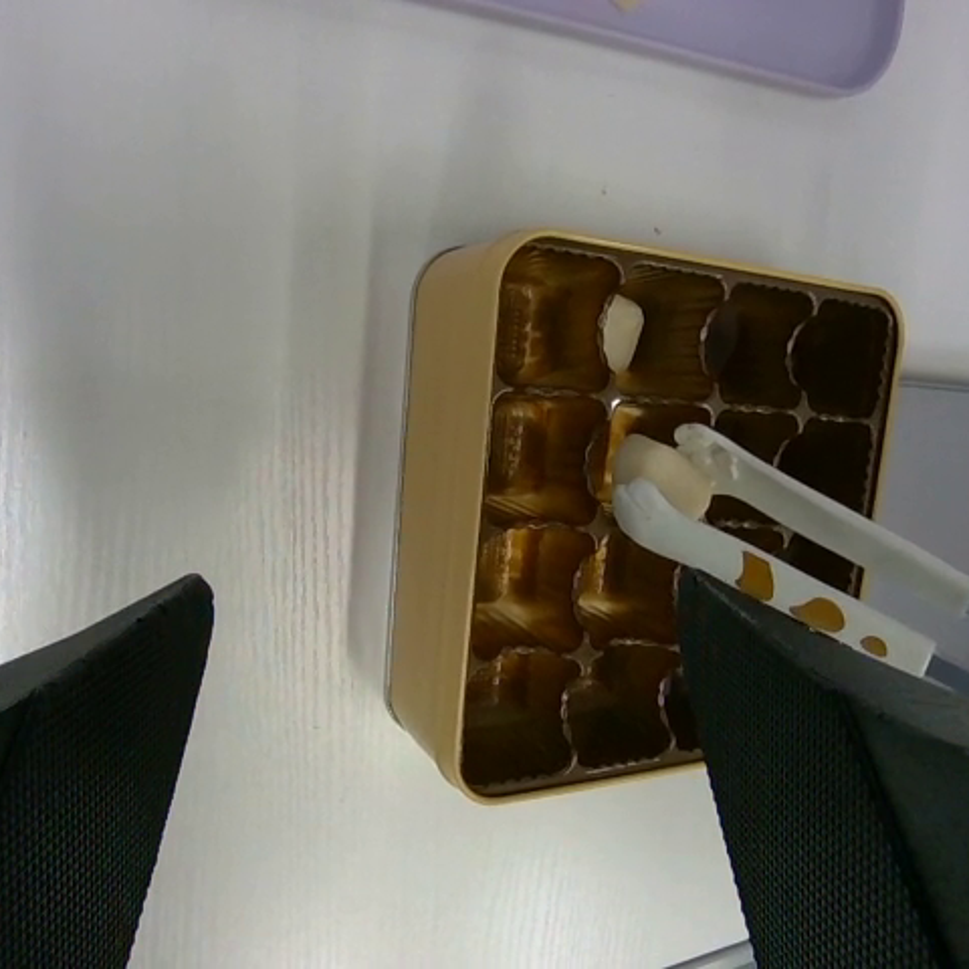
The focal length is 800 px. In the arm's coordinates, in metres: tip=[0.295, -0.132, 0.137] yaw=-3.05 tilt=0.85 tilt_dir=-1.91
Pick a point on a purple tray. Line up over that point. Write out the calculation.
Purple tray: at (812, 45)
Spot straight below the gripper: (274, 497)
Gap right in the picture: about 0.230 m
Gap up in the picture: about 0.179 m
Picture right, in the arm's axes = (cos(yaw), sin(yaw)) = (cos(-3.05), sin(-3.05)) = (-0.996, -0.091)
Picture up, in the arm's axes = (-sin(yaw), cos(yaw)) = (0.091, -0.996)
Move = gap right * picture right + gap up * picture up = 0.230 * (-0.996, -0.091) + 0.179 * (0.091, -0.996) = (-0.213, -0.199) m
Goal = tip + move = (0.295, -0.132) + (-0.213, -0.199) = (0.082, -0.331) m
Distance to move = sqrt((-0.213)^2 + (-0.199)^2) = 0.291 m
Lined up before the move (within 0.02 m)? 0.291 >= 0.02, so no
